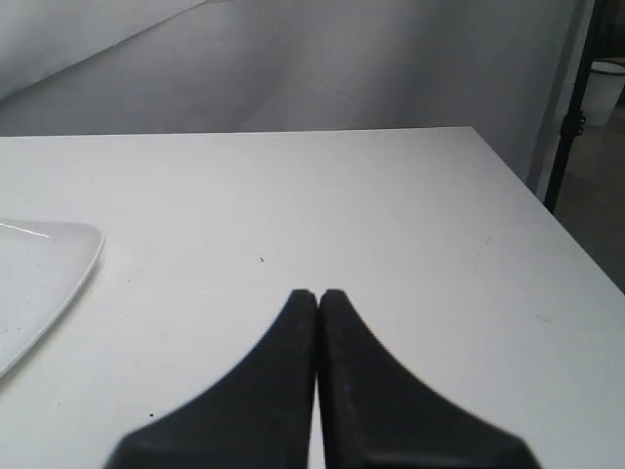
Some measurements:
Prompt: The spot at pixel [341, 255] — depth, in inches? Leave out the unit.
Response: 17.3

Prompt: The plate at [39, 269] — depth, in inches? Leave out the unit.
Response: 16.3

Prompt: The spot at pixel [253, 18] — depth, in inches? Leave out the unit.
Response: 31.5

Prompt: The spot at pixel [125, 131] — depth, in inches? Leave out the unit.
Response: 35.6

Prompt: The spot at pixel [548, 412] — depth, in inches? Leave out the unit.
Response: 12.1

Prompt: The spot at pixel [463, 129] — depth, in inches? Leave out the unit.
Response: 27.7

